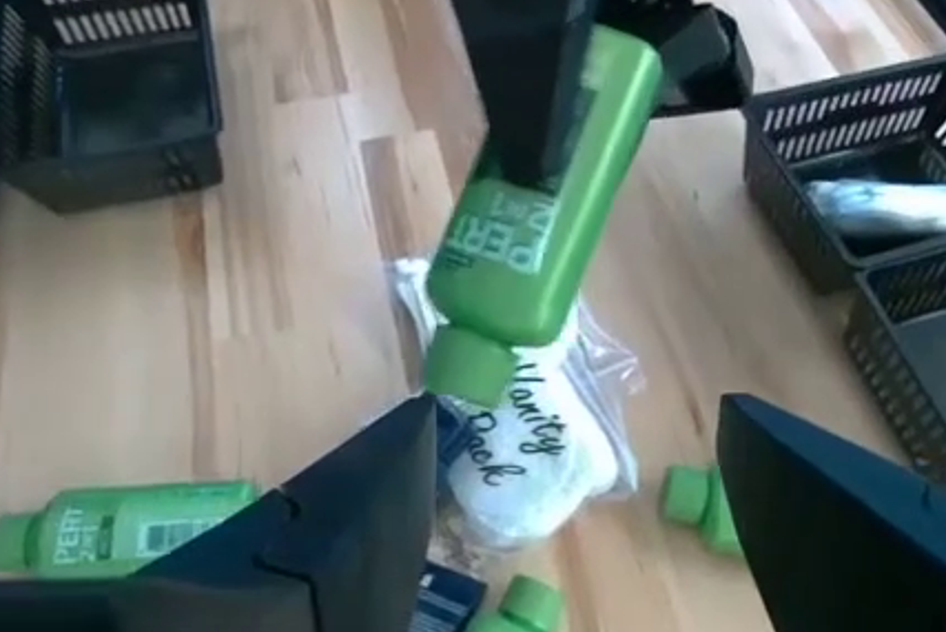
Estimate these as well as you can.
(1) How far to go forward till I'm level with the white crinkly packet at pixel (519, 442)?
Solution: approximately 15.7 centimetres
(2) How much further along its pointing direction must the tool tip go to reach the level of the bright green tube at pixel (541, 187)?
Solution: approximately 7.1 centimetres
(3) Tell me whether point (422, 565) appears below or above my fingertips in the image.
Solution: below
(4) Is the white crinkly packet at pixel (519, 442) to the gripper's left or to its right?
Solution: left
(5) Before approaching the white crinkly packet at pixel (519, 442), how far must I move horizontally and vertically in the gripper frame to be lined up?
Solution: left: 1.2 centimetres, down: 10.1 centimetres
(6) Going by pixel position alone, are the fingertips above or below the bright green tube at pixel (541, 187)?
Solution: below
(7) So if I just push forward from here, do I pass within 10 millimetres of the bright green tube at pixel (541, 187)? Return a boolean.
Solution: false
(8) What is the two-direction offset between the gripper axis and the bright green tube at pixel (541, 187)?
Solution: left: 0.6 centimetres, up: 2.1 centimetres
